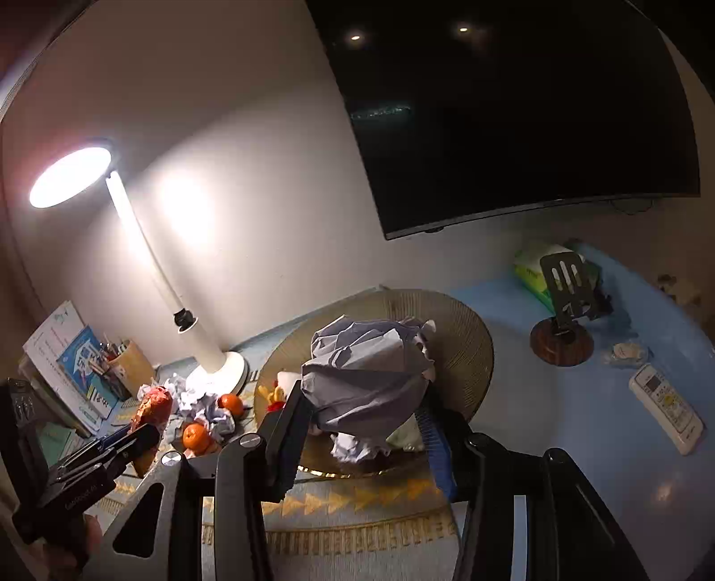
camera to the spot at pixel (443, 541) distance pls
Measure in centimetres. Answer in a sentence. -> The spot at pixel (443, 541) lies at roughly 17.1 cm from the camera.
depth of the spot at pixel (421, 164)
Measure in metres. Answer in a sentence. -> Relative to the camera, the spot at pixel (421, 164) sits at a depth of 0.272 m.
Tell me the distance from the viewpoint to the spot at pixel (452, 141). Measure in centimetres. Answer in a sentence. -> Measured from the camera, the spot at pixel (452, 141) is 25.5 cm away.
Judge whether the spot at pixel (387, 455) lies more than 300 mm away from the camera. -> no
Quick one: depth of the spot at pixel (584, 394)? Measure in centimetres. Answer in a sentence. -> The distance from the camera to the spot at pixel (584, 394) is 23.1 cm.
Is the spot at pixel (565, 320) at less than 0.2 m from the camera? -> no
